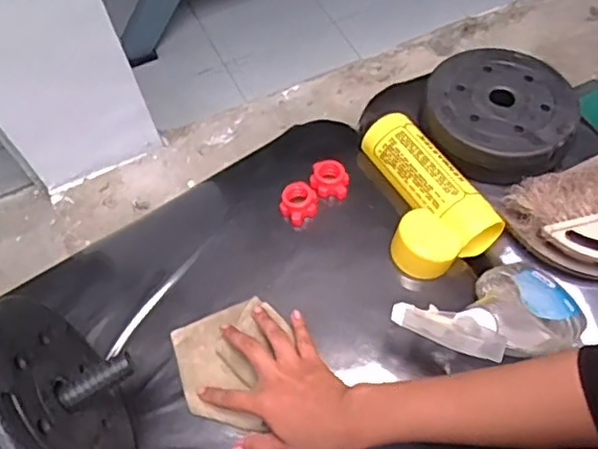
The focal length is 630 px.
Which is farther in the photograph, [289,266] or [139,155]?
[139,155]

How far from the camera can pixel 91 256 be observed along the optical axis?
0.773 m

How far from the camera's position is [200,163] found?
4.847 ft

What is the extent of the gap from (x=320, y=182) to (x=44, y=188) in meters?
0.959

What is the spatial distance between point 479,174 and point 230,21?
1.531 m

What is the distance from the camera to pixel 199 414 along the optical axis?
582mm

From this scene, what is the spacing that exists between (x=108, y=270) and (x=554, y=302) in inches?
19.50

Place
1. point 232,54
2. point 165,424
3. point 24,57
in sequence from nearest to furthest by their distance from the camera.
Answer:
1. point 165,424
2. point 24,57
3. point 232,54

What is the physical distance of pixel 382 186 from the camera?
71.5cm

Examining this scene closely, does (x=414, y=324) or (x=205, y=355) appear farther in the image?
(x=205, y=355)

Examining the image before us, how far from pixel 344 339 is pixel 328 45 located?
1617 mm

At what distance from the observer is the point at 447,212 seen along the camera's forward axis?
65.5 cm

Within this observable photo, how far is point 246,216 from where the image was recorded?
718 millimetres

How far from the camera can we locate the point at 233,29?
6.759ft

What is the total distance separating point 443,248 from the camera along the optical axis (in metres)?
0.629

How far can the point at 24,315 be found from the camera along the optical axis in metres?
0.536

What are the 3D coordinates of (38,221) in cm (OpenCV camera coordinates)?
(-59.4, -0.8, 143.0)

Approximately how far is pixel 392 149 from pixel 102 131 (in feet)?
2.819

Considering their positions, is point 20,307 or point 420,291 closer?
point 20,307

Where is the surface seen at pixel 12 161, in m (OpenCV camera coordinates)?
(-0.644, -0.141, 1.404)

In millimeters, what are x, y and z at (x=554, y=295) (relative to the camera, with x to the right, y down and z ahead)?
(250, 69, 617)

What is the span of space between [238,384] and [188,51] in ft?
5.150

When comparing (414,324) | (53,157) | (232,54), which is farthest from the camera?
(232,54)
